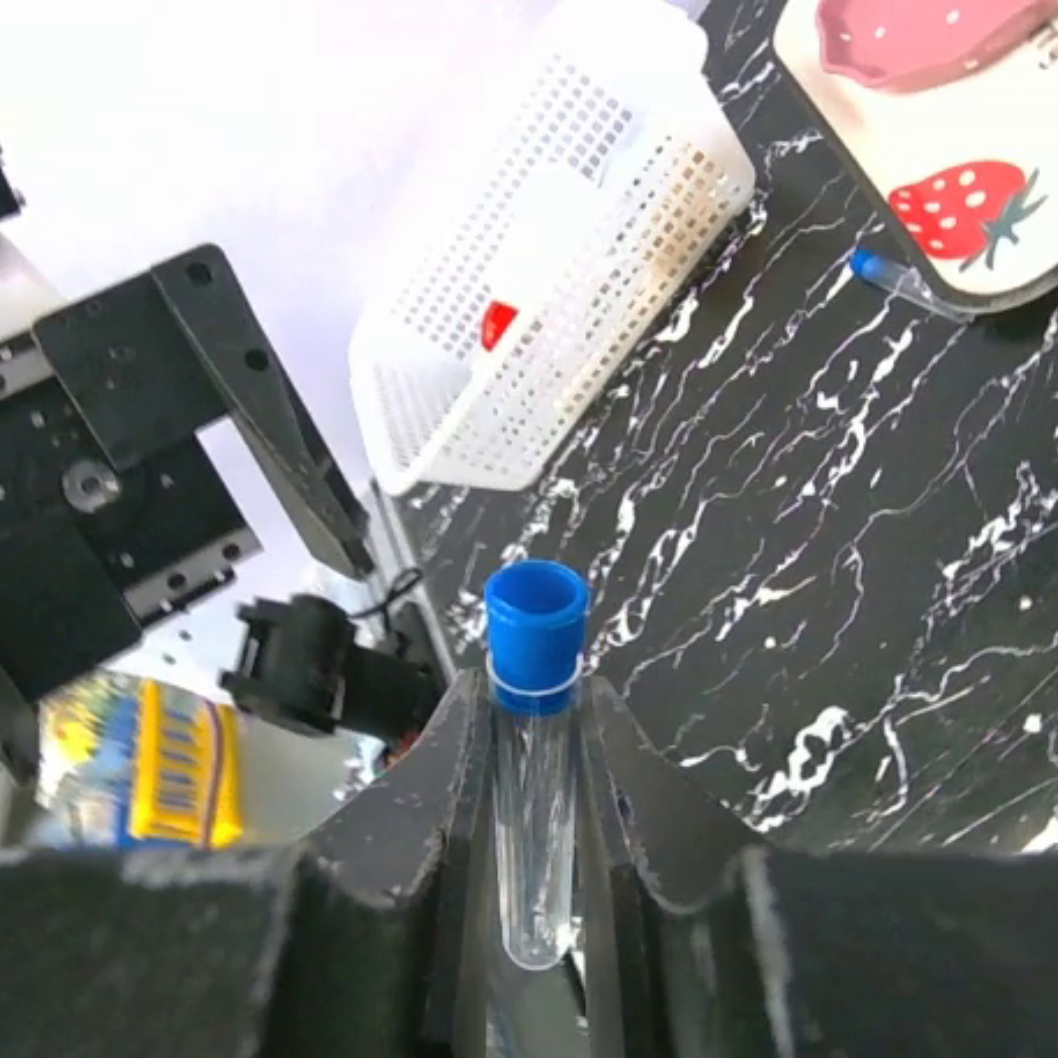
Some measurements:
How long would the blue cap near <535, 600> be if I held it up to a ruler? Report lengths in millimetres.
Around 22 millimetres long.

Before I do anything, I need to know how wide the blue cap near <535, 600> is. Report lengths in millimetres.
Roughly 12 millimetres.

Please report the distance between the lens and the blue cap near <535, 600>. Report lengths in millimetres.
About 116 millimetres.

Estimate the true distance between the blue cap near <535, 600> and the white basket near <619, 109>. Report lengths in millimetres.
It's about 712 millimetres.

